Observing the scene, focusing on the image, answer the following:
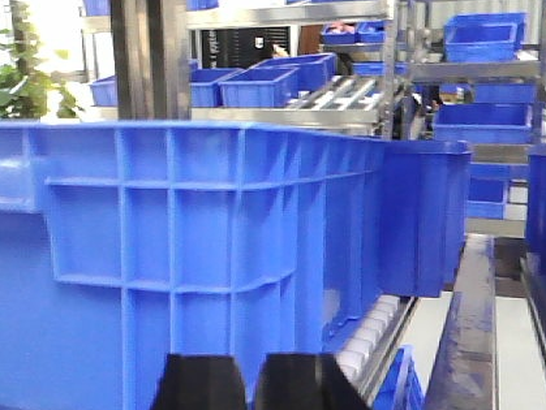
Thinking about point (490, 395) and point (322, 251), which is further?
point (322, 251)

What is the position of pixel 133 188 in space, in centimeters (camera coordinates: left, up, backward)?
(6.8, 0.8, -31.5)

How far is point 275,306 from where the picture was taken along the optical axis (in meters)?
0.344

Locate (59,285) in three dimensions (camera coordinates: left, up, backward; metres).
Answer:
(0.113, -0.043, -0.339)

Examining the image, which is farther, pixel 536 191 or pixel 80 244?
pixel 536 191

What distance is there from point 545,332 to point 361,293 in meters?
0.205

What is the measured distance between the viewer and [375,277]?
0.669 metres

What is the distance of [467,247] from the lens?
0.957 m

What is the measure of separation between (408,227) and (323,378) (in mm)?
616

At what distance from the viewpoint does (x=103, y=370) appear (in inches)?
13.31

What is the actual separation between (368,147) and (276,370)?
18.61 inches

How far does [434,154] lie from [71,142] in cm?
45.9

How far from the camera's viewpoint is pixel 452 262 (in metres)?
0.763

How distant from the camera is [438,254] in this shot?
0.710m

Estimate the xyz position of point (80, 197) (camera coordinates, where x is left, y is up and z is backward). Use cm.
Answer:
(9.7, 0.4, -32.6)

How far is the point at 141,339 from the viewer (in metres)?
0.325

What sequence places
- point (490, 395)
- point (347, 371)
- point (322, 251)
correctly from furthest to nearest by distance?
1. point (347, 371)
2. point (322, 251)
3. point (490, 395)

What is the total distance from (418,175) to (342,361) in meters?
0.269

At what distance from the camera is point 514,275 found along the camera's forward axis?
3.630ft

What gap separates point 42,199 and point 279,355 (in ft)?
0.793

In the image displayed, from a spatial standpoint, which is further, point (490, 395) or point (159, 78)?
point (159, 78)

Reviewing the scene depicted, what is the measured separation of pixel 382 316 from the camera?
641 millimetres

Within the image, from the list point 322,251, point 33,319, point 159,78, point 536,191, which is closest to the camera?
point 33,319
